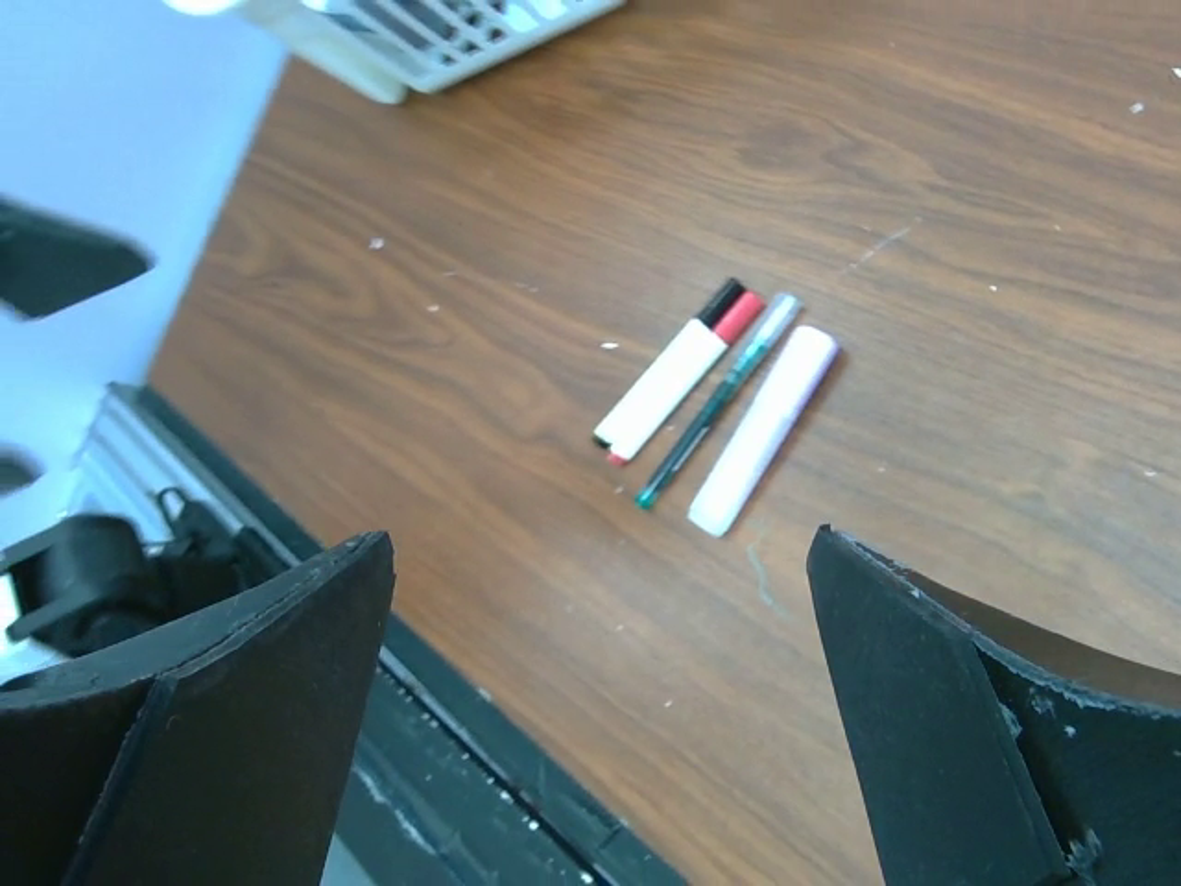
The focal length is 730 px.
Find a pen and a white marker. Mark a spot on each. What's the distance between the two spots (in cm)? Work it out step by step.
Pen: pixel (785, 305), depth ~ 38.6 cm
White marker: pixel (809, 351), depth ~ 36.6 cm
Gap across the image ~ 2.8 cm
Depth gap = 38.6 - 36.6 = 2.0 cm
Distance = sqrt(gap across the image**2 + depth gap**2) = sqrt(2.8**2 + 2.0**2) = 3.4 cm
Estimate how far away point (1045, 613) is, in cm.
31.6
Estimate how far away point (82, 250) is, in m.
0.259
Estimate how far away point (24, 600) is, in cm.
43.3
